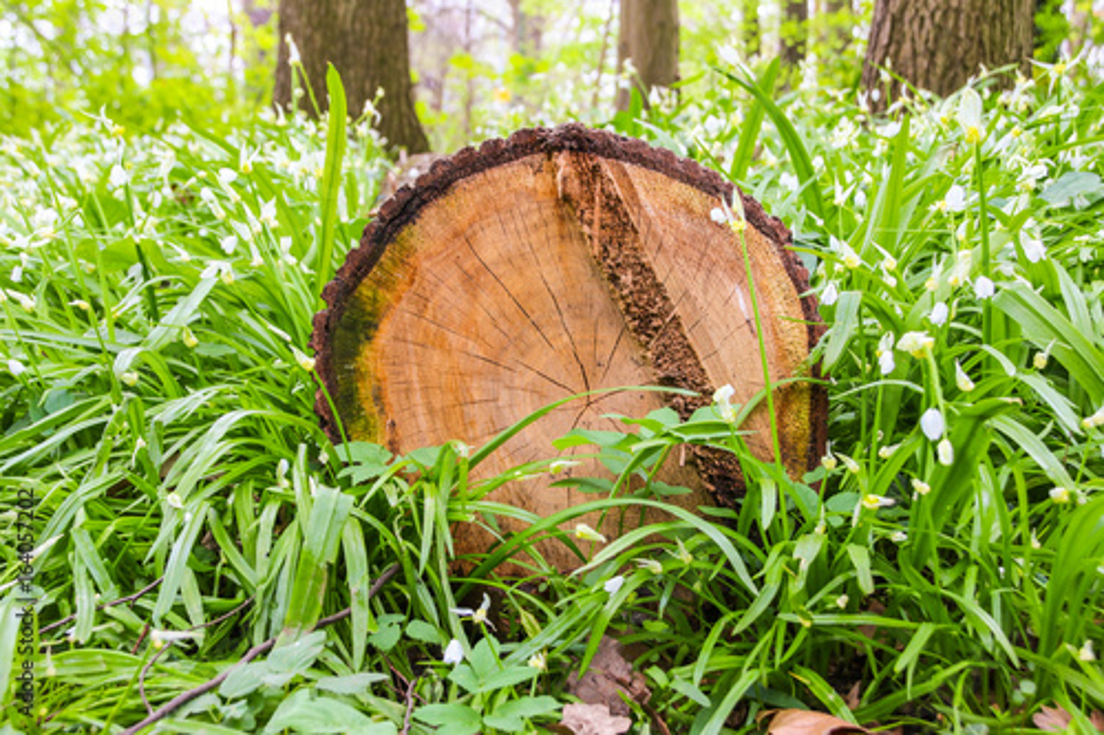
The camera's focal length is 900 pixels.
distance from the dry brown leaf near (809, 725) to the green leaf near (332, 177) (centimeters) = 53
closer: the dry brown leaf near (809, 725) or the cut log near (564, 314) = dry brown leaf
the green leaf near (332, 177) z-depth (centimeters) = 73
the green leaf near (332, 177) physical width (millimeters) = 15
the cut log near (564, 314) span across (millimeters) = 364
